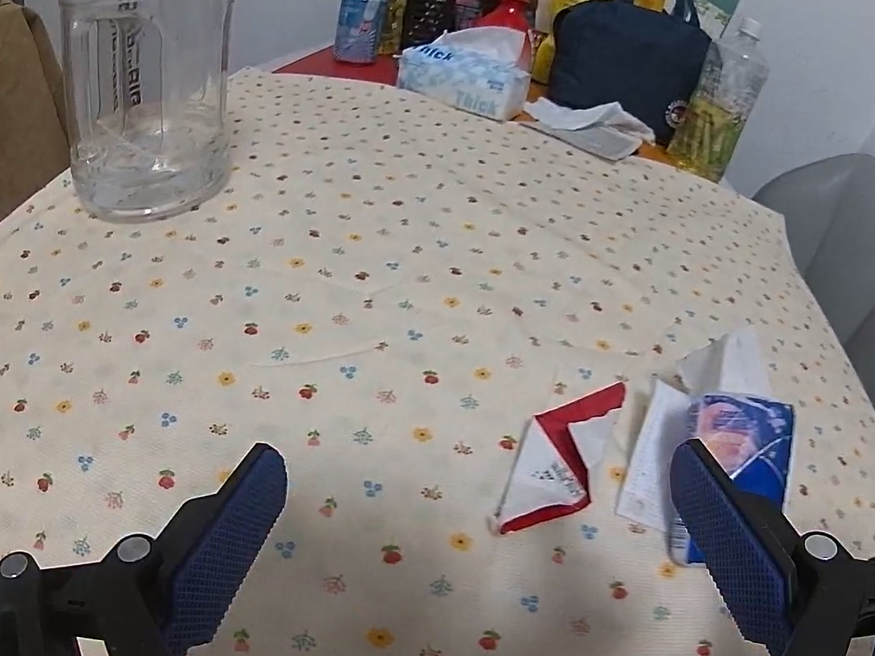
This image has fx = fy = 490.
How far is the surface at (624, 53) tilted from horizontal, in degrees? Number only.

83

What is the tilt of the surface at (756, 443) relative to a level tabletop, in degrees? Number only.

31

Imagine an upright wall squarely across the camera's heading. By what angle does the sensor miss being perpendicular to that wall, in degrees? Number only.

48

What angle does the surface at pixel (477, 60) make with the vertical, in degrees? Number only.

57

